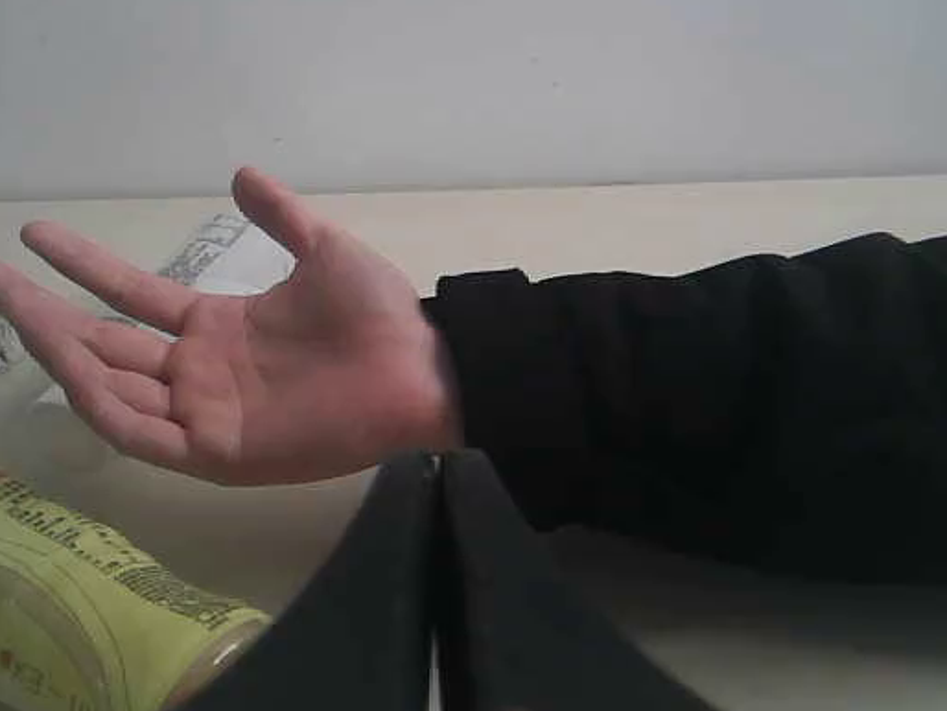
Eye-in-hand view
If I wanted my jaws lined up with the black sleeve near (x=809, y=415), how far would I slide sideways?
Right: 113mm.
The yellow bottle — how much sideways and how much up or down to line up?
Left: 113mm, down: 128mm.
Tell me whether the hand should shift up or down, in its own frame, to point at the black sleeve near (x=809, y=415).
Down.
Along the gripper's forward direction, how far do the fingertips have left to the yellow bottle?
Approx. 126mm.
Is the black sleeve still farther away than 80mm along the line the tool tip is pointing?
Yes.
